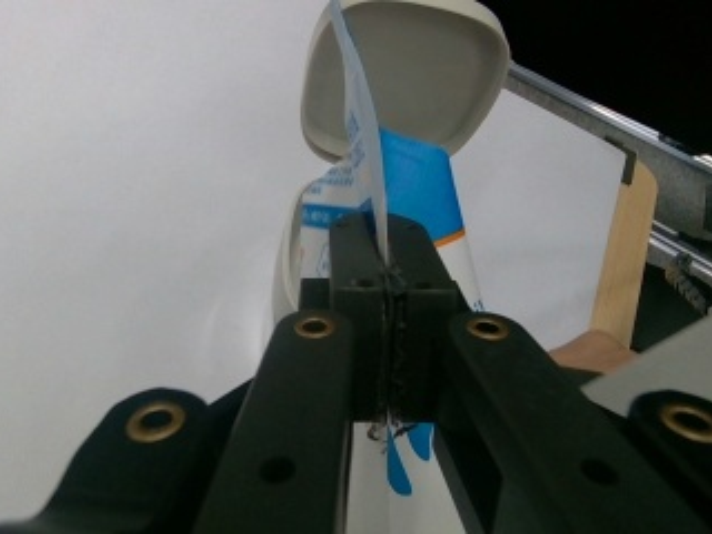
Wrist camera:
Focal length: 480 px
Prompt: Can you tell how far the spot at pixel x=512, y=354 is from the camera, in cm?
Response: approx. 7.2 cm

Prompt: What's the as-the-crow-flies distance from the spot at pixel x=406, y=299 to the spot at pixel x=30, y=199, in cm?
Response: approx. 28.9 cm

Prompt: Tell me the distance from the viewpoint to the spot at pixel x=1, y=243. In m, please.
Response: approx. 0.267 m

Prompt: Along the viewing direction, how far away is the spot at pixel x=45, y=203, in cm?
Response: approx. 28.5 cm

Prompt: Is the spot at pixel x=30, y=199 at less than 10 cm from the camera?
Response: no

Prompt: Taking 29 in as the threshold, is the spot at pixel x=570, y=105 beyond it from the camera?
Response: yes

